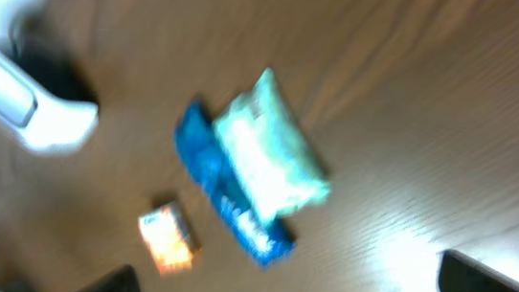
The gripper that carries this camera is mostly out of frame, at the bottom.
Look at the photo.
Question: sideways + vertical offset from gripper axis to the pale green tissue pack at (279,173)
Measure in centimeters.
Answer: 0.2 cm to the left, 5.4 cm down

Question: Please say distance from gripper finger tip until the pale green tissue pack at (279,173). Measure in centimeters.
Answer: 19.9 cm

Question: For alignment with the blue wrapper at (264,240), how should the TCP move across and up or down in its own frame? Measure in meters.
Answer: 0.017 m to the left, 0.131 m down

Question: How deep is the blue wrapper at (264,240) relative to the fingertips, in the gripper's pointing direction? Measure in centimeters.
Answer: 19.2 cm

